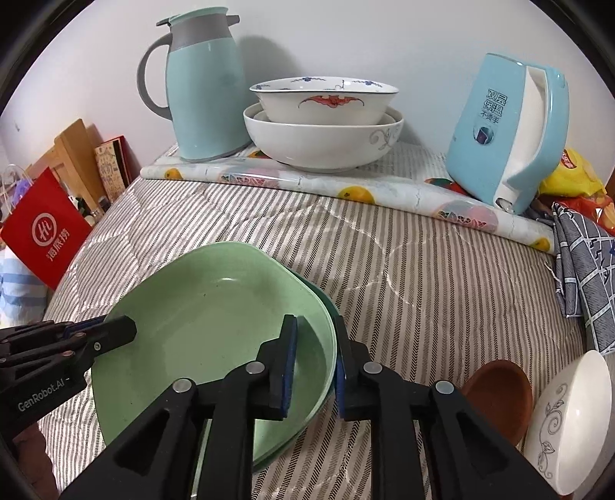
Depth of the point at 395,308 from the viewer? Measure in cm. 17.2 centimetres
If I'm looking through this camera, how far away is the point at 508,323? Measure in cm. 15.6 centimetres
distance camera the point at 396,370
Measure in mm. 144 millimetres
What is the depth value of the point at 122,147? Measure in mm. 460 millimetres
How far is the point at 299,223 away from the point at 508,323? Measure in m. 0.225 metres
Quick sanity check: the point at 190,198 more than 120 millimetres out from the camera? yep
